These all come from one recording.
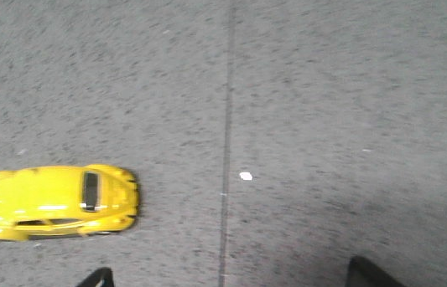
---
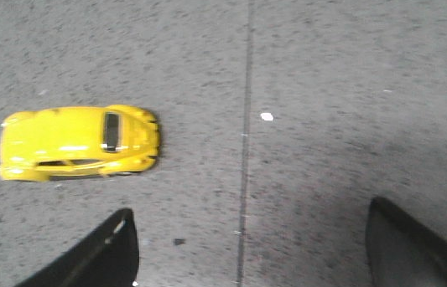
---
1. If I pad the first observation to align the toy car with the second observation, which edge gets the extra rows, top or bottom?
bottom
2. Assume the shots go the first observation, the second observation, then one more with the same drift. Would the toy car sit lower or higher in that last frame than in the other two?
higher
